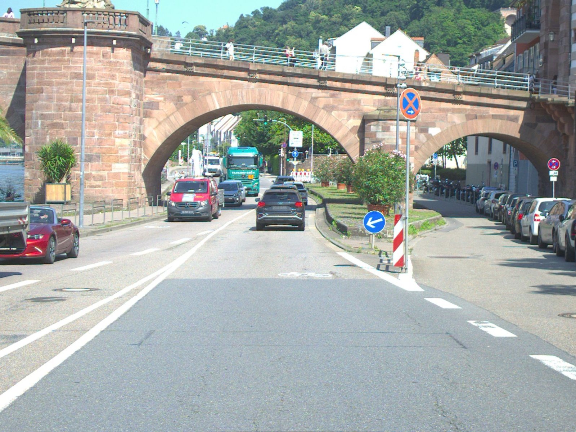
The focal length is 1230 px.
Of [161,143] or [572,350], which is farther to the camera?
[161,143]

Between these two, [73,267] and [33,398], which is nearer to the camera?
[33,398]

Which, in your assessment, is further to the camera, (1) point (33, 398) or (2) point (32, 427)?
(1) point (33, 398)

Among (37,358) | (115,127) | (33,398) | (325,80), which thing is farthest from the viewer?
(325,80)

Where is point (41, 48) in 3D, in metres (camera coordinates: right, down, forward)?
(-12.21, -8.26, 61.01)

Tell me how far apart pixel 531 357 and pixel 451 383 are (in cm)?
189

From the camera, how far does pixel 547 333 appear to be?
13589mm

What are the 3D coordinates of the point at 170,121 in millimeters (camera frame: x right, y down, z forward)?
(-6255, -4971, 65373)

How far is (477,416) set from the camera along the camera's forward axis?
8446 mm

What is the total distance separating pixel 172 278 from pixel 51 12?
135 ft

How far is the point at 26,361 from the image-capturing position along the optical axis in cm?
1113

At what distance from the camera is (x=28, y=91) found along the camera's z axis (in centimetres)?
6539

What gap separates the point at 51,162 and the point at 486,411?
53.8 meters

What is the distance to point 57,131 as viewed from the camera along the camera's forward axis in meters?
60.7

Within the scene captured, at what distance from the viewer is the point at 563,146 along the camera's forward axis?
6430 centimetres

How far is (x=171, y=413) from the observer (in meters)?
8.54

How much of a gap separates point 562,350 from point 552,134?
53.8 m

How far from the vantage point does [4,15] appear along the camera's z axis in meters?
65.3

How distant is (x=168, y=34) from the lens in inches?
2561

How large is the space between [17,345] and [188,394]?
11.7 ft

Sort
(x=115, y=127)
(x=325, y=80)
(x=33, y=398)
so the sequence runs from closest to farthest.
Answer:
1. (x=33, y=398)
2. (x=115, y=127)
3. (x=325, y=80)

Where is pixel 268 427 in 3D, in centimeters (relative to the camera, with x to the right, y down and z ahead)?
(-13, 137, 803)

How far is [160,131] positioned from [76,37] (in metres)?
7.76
